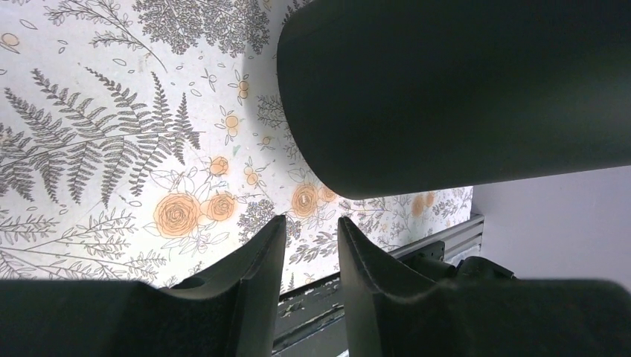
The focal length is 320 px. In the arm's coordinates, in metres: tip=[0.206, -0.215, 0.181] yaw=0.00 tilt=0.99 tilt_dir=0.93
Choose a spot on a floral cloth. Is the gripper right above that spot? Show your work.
Floral cloth: pixel (154, 166)
Going straight down, the gripper lands at: (178, 183)
Offset right in the picture ≈ -0.019 m
Offset up in the picture ≈ 0.015 m
Picture right, in the arm's axes = (cos(yaw), sin(yaw)) = (cos(0.00), sin(0.00)) = (1.000, 0.000)
Picture up, in the arm's axes = (-sin(yaw), cos(yaw)) = (0.000, 1.000)
Move = offset right × picture right + offset up × picture up = -0.019 × (1.000, 0.000) + 0.015 × (0.000, 1.000) = (-0.019, 0.015) m
Goal = tip + move = (0.206, -0.215) + (-0.019, 0.015) = (0.187, -0.200) m
Length of the move = √((-0.019)² + 0.015²) = 0.024 m
Lined up (within 0.02 m)? 0.024 ≥ 0.02, so no
